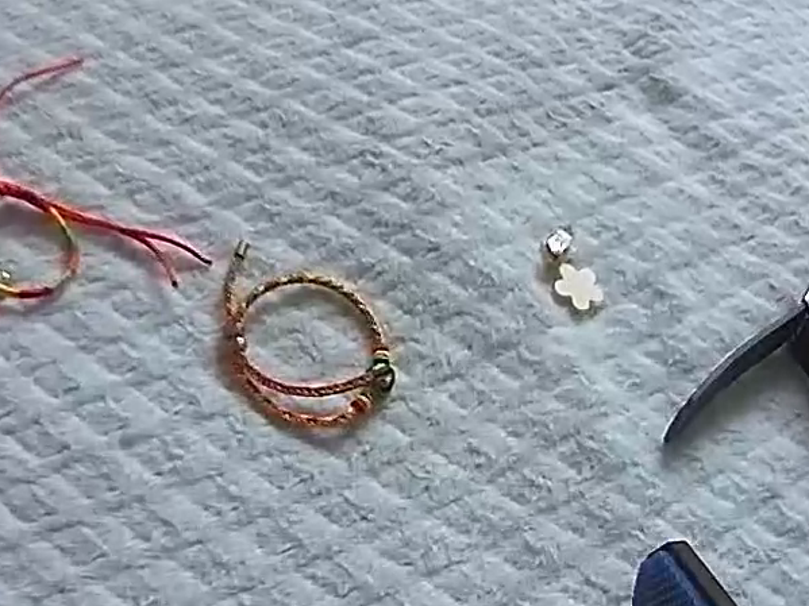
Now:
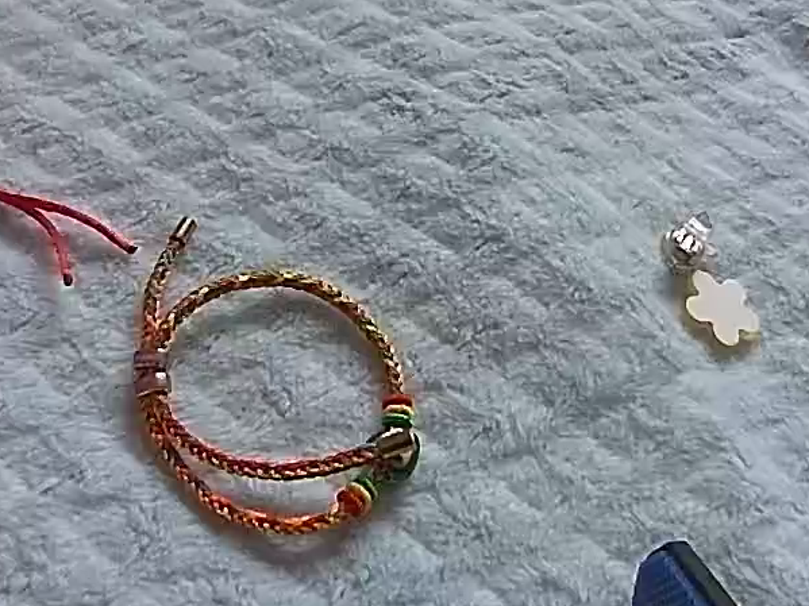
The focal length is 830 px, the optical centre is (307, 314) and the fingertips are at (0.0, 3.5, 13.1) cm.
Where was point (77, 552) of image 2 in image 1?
[200, 446]
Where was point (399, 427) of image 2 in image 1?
[382, 364]
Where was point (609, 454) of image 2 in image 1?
[506, 376]
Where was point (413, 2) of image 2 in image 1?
[377, 84]
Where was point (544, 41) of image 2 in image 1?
[466, 110]
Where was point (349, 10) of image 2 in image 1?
[333, 91]
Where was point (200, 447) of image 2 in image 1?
[267, 380]
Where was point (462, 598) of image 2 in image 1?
[424, 459]
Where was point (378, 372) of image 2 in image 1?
[368, 333]
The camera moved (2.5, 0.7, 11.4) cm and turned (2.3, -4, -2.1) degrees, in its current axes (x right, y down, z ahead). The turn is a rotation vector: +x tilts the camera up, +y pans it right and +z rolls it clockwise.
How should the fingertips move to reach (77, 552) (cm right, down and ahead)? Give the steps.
Match in image 1: (200, 446)
Lens distortion: large, but it has little effect on this depth
Without the rotation = (200, 446) rotated by (-2.3, 4, 2.1) degrees = (253, 476)
Parallax in x = 253 - 77 = 176 px
Pixels from centre = 253 - 307 = -54 px
Depth = (focal length · move right - pixels from centre · move ahead) / parallax = (830 · 2.5 - (-54) · 11.4) / 176 = (2075 - (-615.6)) / 176 = 2690.6 / 176 = 15.3 cm
Right of the camera ≈ -4.5 cm
Down from the camera ≈ 4.6 cm
Offset = (right, down, depth) - fingertips = (-4.5, 4.6, 15.3) - (0.0, 3.5, 13.1) = (-4.5, 1.1, 2.2) cm
Between the fingers? no
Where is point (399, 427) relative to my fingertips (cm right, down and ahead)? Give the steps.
Match in image 1: (382, 364)
Lens distortion: small
Without the rotation = (382, 364) rotated by (-2.3, 4, 2.1) degrees = (439, 402)
Parallax in x = 439 - 399 = 40 px
Pixels from centre = 439 - 307 = 132 px
Depth = (focal length · move right - pixels from centre · move ahead) / parallax = (830 · 2.5 - 132 · 11.4) / 40 = (2075 - 1504.8) / 40 = 570.2 / 40 = 14.3 cm
Right of the camera = (x - centre x) · depth / focal length = (399 - 307) · 14.3 / 830 = 1.6 cm
Down from the camera = (y - centre y) · depth / focal length = (427 - 314) · 14.3 / 830 = 1.9 cm
Offset = (right, down, depth) - fingertips = (1.6, 1.9, 14.3) - (0.0, 3.5, 13.1) = (1.6, -1.6, 1.2) cm
Between the fingers? no
